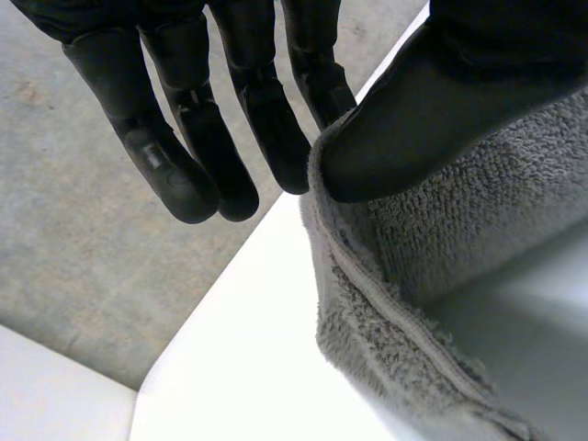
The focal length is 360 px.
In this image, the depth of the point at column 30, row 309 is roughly 58.0 cm.
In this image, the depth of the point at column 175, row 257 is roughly 63.6 cm.
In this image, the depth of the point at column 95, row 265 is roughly 59.9 cm.
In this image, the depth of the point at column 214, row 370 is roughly 40.6 cm.
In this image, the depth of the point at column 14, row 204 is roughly 55.3 cm.
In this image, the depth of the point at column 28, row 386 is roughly 49.3 cm.
